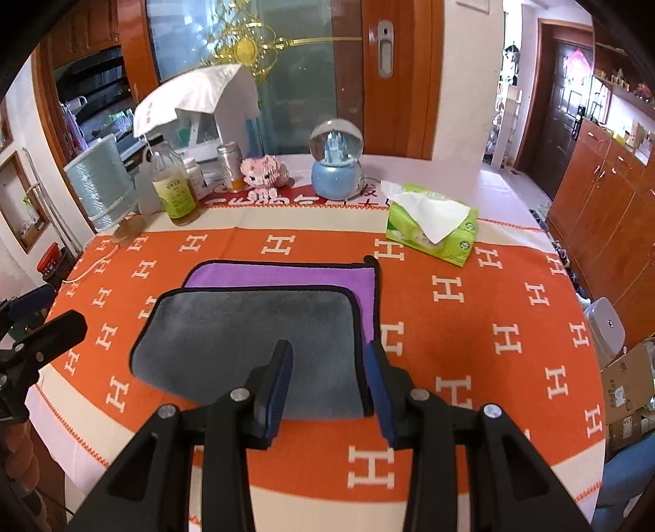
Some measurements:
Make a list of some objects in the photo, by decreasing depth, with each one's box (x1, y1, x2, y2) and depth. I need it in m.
1. silver can: [217, 141, 245, 192], 0.452 m
2. pink plush toy: [240, 155, 290, 201], 0.451 m
3. blue snow globe: [309, 119, 364, 201], 0.401 m
4. green labeled bottle: [151, 142, 201, 226], 0.375 m
5. white cloth: [133, 64, 260, 146], 0.362 m
6. purple cloth mat: [183, 256, 379, 345], 0.329 m
7. green tissue pack: [386, 184, 479, 267], 0.320 m
8. gray cloth mat: [130, 286, 367, 420], 0.274 m

